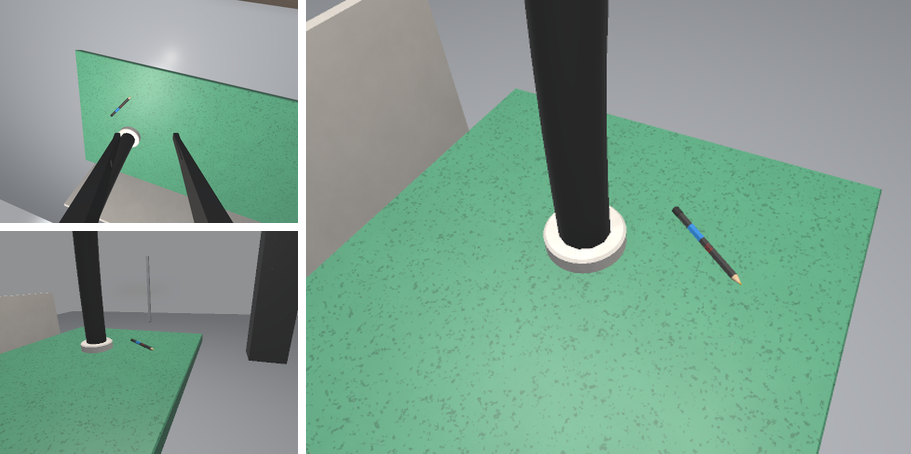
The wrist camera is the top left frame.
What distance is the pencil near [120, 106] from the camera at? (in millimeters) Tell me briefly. The distance from the camera to the pencil near [120, 106] is 451 millimeters.
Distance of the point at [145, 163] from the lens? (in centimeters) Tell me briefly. The depth of the point at [145, 163] is 56.2 centimeters.
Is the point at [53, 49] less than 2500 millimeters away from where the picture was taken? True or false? true
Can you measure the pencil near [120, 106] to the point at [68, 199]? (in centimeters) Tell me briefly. Measured point to point, the pencil near [120, 106] and the point at [68, 199] are 55.6 centimeters apart.
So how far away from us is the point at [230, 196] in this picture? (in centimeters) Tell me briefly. The depth of the point at [230, 196] is 52.5 centimeters.
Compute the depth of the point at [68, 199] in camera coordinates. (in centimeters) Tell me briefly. The distance from the camera to the point at [68, 199] is 61.7 centimeters.
